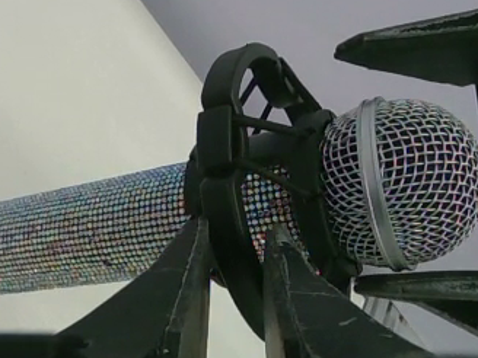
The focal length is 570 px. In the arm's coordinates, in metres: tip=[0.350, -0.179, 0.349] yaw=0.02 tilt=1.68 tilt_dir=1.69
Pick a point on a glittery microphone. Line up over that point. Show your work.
Glittery microphone: at (48, 237)
Spot straight below the gripper: (233, 238)
Error right in the picture: about -0.021 m
Error up in the picture: about 0.037 m
Picture right, in the arm's axes = (cos(yaw), sin(yaw)) = (cos(0.02), sin(0.02)) = (1.000, 0.020)
Picture up, in the arm's axes = (-sin(yaw), cos(yaw)) = (-0.020, 1.000)
Move = error right * picture right + error up * picture up = -0.021 * (1.000, 0.020) + 0.037 * (-0.020, 1.000) = (-0.022, 0.037) m
New position = tip + move = (0.350, -0.179) + (-0.022, 0.037) = (0.328, -0.142) m
Distance to move = sqrt((-0.022)^2 + 0.037^2) = 0.043 m
Lined up before moving (within 0.02 m)? 0.043 >= 0.02, so no
